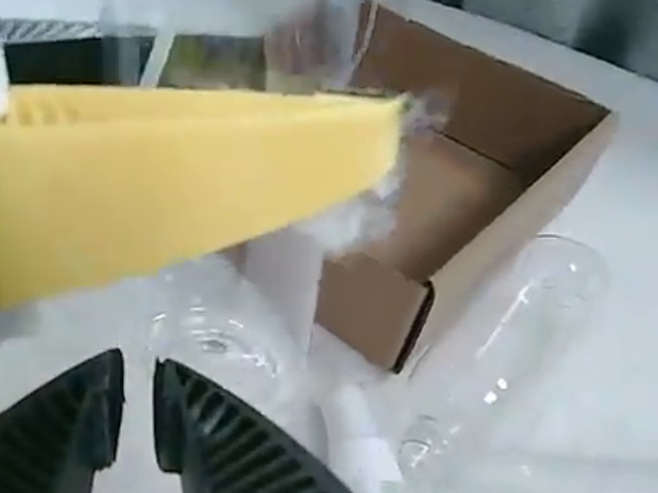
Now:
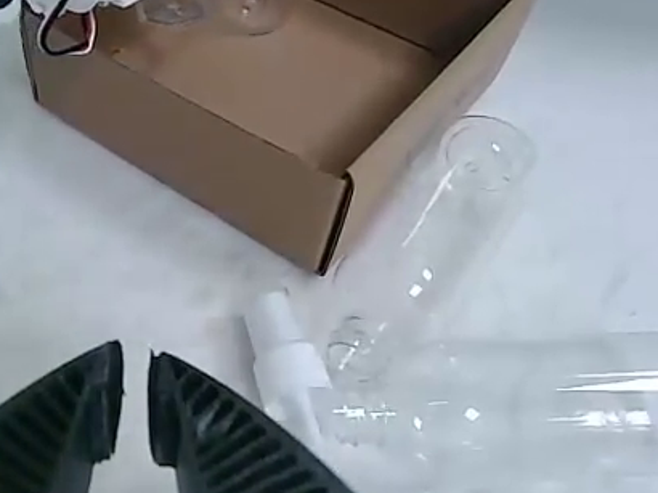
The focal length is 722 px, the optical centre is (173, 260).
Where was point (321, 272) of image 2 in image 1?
[397, 370]
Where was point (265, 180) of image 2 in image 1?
[350, 280]
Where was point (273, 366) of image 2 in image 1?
[347, 457]
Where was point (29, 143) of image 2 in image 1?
hidden
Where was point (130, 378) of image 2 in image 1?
hidden
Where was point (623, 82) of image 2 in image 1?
out of view
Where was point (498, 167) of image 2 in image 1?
[575, 285]
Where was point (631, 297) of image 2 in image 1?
out of view
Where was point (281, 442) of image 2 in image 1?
on the gripper
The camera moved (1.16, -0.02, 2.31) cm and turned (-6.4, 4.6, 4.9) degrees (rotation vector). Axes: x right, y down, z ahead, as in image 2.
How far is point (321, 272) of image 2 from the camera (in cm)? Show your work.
Same point in image 1: (397, 370)
Lens distortion: small
Corrected for the turn = (397, 370) rotated by (6.4, -4.6, -4.9) degrees = (338, 271)
Shift in x = 338 − 321 = 17 px
Pixels from centre = 338 − 173 = 165 px
Depth = (focal length × move right − pixels from centre × move ahead) ÷ shift = (722 × 1.16 − 165 × 2.31) ÷ 17 = (837.52 − 381.15) ÷ 17 = 456.37 ÷ 17 = 26.8 cm
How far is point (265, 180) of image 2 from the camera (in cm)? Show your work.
Same point in image 1: (350, 280)
Lens distortion: small
Corrected for the turn = (350, 280) rotated by (6.4, -4.6, -4.9) degrees = (288, 187)
Shift in x = 288 − 265 = 23 px
Pixels from centre = 288 − 173 = 115 px
Depth = (focal length × move right − pixels from centre × move ahead) ÷ shift = (722 × 1.16 − 115 × 2.31) ÷ 23 = (837.52 − 265.65) ÷ 23 = 571.87 ÷ 23 = 24.9 cm
